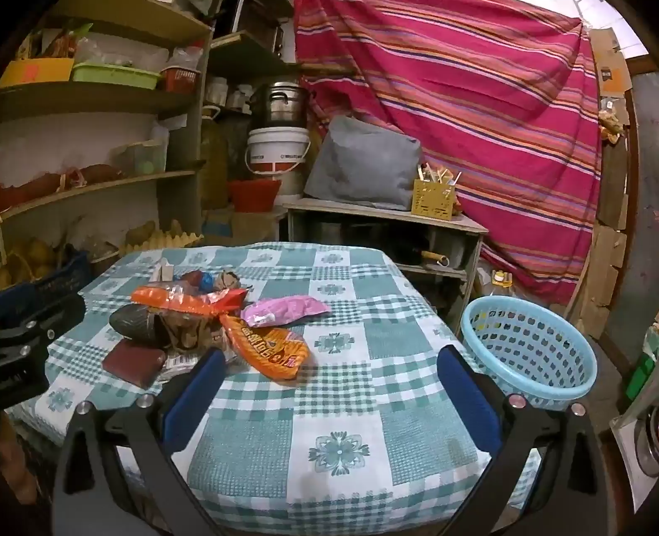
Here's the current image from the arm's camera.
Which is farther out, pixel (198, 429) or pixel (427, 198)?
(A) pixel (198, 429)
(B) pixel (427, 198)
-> (B) pixel (427, 198)
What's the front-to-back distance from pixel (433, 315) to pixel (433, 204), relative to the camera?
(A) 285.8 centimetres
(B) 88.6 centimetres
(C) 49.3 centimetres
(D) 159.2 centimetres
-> (C) 49.3 centimetres
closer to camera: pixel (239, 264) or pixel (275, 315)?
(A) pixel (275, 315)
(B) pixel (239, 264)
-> (A) pixel (275, 315)
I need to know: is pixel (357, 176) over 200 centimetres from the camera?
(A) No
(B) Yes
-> (A) No
